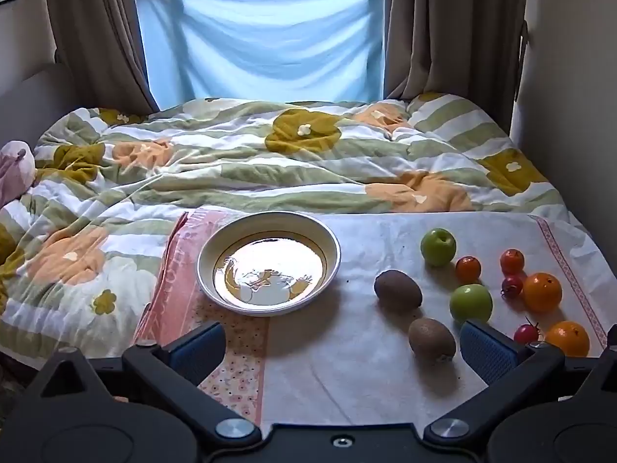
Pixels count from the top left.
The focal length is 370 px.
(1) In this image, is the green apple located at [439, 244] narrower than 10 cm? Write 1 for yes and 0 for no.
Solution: 1
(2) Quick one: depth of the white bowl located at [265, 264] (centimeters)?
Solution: about 51.7 cm
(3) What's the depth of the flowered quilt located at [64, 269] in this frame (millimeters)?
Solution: about 744 mm
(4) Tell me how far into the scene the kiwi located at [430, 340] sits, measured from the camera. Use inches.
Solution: about 15.3 in
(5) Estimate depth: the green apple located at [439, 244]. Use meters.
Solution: about 0.499 m
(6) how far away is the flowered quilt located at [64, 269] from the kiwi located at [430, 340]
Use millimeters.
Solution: about 896 mm
